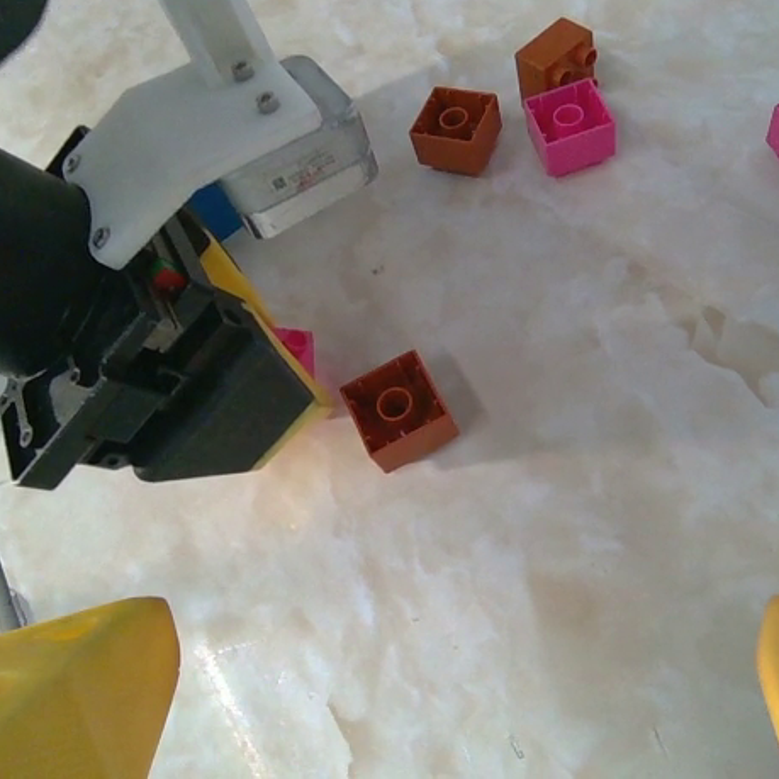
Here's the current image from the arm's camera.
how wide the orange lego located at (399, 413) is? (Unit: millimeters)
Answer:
31 mm
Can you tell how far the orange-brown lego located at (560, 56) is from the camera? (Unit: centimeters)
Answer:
29.4 cm
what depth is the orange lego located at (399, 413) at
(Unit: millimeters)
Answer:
252 mm
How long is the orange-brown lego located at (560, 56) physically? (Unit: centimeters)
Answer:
3.6 cm
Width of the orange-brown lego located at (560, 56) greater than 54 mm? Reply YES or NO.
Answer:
NO
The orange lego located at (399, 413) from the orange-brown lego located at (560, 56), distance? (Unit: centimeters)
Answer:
17.4 cm
